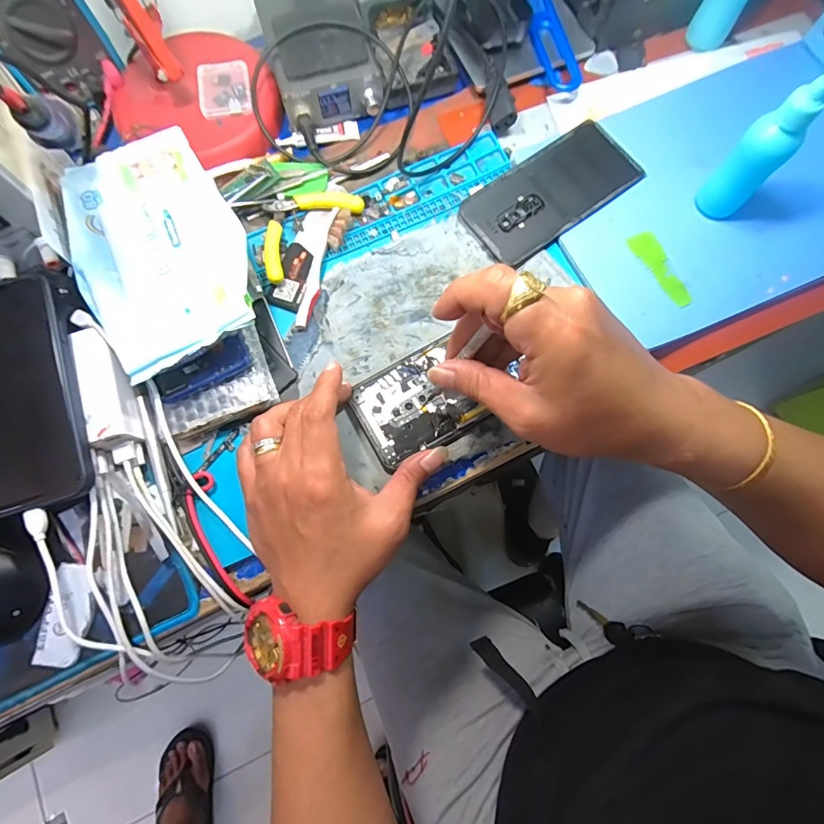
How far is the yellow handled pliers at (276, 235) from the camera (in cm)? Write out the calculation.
Edges: (266, 276), (360, 196)
True size parallel to the image plane ≈ 10.3 cm
Apparent size = √((360 - 266)² + (276 - 196)²) = 123 px
Focal length ≈ 440 px
Distance = focal length · true size / apparent size = 440 · 10.3 / 123 = 36.8 cm
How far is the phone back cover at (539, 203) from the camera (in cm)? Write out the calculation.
Edges: (480, 242), (617, 144)
True size parallel to the image plane ≈ 14.3 cm
Apparent size = √((617 - 480)² + (242 - 144)²) = 168 px
Distance = focal length · true size / apparent size = 440 · 14.3 / 168 = 37.5 cm
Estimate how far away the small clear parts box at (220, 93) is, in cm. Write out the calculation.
Edges: (221, 62), (227, 116)
True size parallel to the image plane ≈ 4.8 cm
Apparent size = √((227 - 221)² + (116 - 62)²) = 54 px
Distance = focal length · true size / apparent size = 440 · 4.8 / 54 = 39.1 cm
